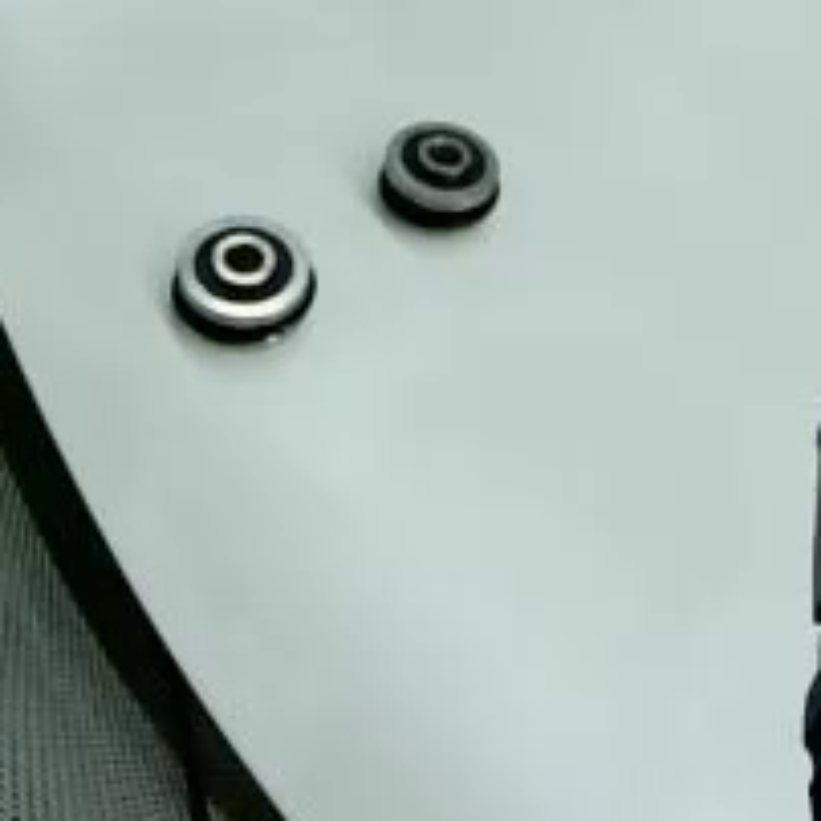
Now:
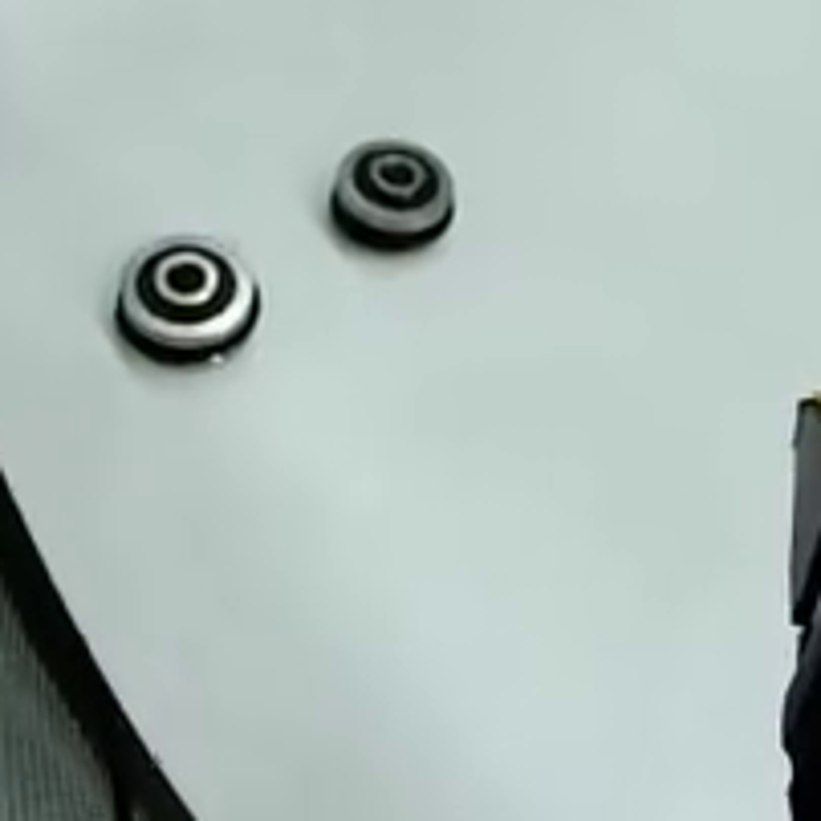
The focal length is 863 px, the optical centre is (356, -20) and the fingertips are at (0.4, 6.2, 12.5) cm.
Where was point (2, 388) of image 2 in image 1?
[55, 372]
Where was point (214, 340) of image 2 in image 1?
[271, 320]
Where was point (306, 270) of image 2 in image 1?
[359, 249]
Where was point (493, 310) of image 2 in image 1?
[539, 290]
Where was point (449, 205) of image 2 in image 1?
[494, 185]
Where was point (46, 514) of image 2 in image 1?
[107, 497]
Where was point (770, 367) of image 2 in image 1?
[798, 353]
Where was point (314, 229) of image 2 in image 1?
[365, 209]
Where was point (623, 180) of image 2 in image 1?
[658, 163]
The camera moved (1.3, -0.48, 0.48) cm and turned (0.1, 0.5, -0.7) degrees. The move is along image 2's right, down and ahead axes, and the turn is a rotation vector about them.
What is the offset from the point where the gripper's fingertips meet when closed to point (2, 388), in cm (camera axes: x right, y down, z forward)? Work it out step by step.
Match in image 1: (55, 372)
Lens distortion: too large to triangulate
Depth by eye ≈ 22.1 cm
Right of the camera ≈ -10.5 cm
Down from the camera ≈ 12.1 cm
Offset = (right, down, depth) - fingertips = (-10.5, 12.1, 22.1) - (0.4, 6.2, 12.5) = (-10.9, 5.9, 9.6) cm
Between the fingers? no
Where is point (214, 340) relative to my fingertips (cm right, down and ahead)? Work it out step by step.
Match in image 1: (271, 320)
Lens distortion: too large to triangulate
Depth by eye ≈ 23.4 cm
Right of the camera ≈ -4.1 cm
Down from the camera ≈ 10.5 cm
Offset = (right, down, depth) - fingertips = (-4.1, 10.5, 23.4) - (0.4, 6.2, 12.5) = (-4.5, 4.3, 10.9) cm
Between the fingers? no
